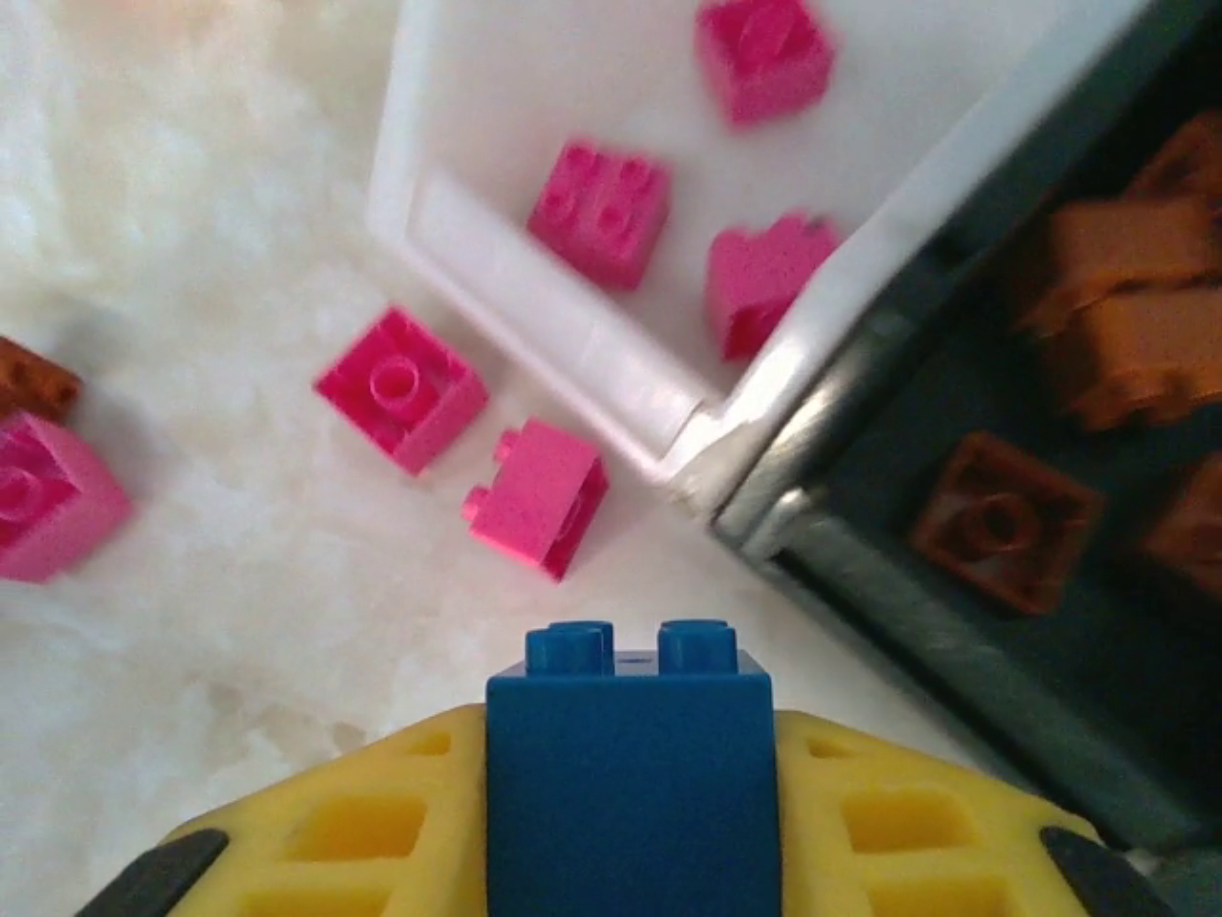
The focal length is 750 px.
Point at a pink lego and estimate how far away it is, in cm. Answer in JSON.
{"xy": [537, 511], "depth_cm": 17.3}
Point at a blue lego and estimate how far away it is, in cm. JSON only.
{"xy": [631, 759], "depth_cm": 7.8}
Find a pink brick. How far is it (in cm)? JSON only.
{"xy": [405, 390], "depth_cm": 20.2}
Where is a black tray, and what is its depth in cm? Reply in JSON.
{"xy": [1121, 740], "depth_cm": 13.9}
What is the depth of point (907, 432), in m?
0.198
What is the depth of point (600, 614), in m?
0.197
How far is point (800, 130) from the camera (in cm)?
23.0
